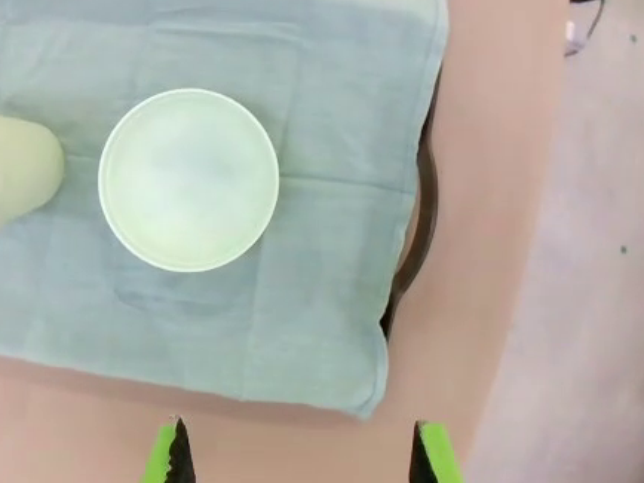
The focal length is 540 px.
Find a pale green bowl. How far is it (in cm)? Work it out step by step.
Position in the image: (187, 161)
Opposite edges: (188, 89), (188, 271)
Size in pixels = 271 - 89 = 182 px
Physical size: about 11.5 cm
Distance = focal length * physical size / size in pixels = 540 * 11.5 / 182 = 34.1 cm
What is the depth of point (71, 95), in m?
0.355
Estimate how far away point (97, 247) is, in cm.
38.5
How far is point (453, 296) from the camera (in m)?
0.409
